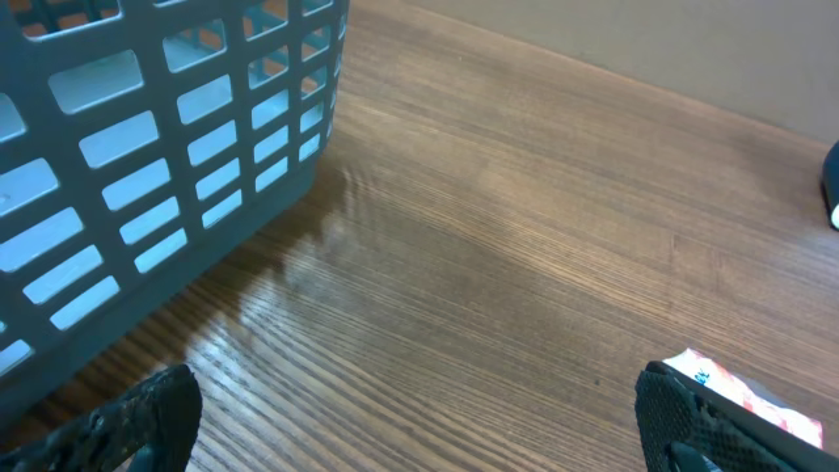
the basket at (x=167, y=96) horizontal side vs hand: left
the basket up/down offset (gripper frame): up 5 cm
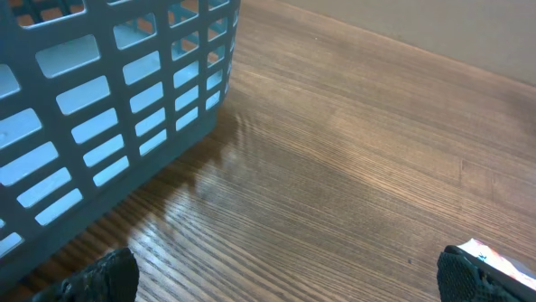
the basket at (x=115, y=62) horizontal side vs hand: left
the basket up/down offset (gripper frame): up 5 cm
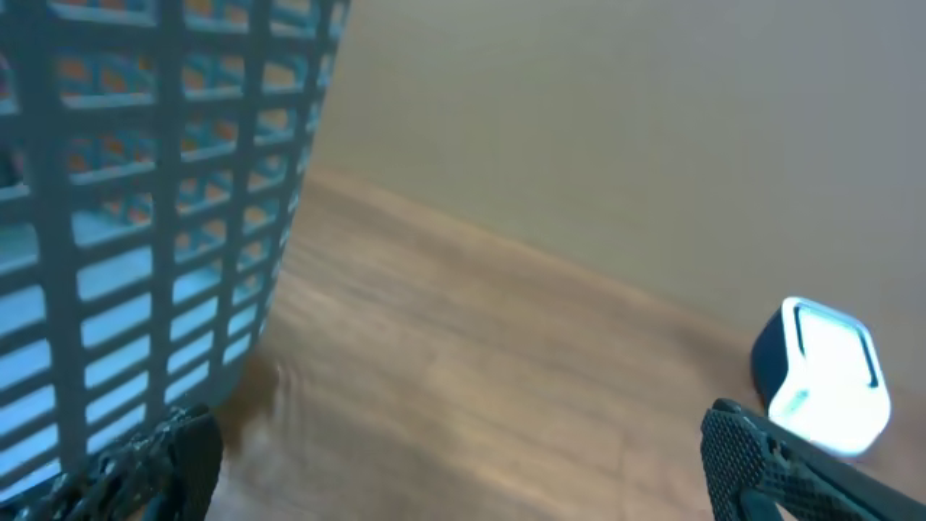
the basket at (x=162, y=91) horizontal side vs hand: left
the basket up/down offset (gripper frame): up 6 cm
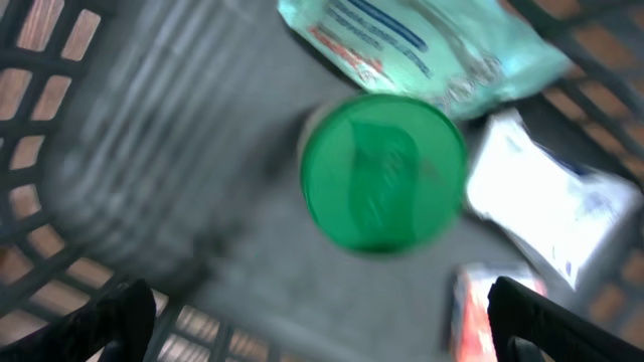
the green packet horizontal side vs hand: right
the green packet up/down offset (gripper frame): up 6 cm
